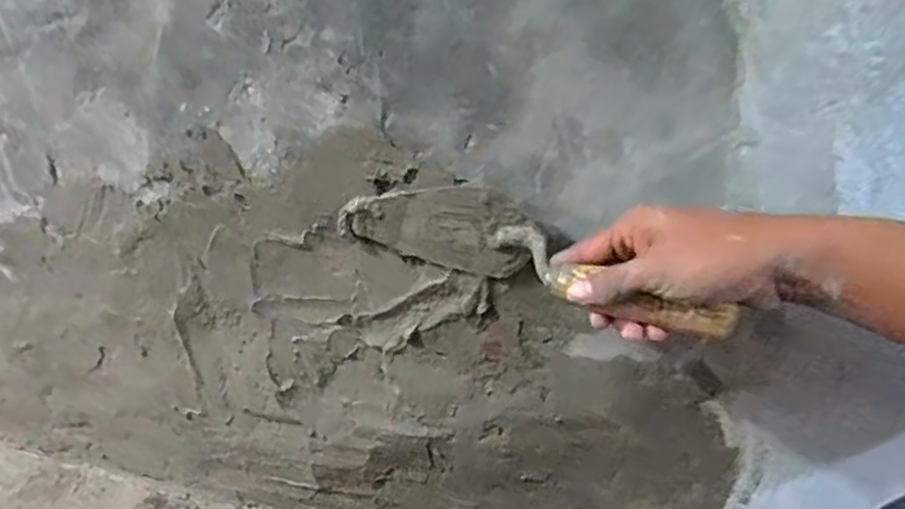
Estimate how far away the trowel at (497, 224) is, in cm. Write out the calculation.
Edge pixels: (352, 199), (741, 309)
True size ≈ 31.7 cm
Size in pixels = √((741 - 352)² + (309 - 199)²) = 404 px
Focal length ≈ 680 px
Distance from the camera = focal length × true size / size in pixels = 680 × 31.7 / 404 = 53.4 cm
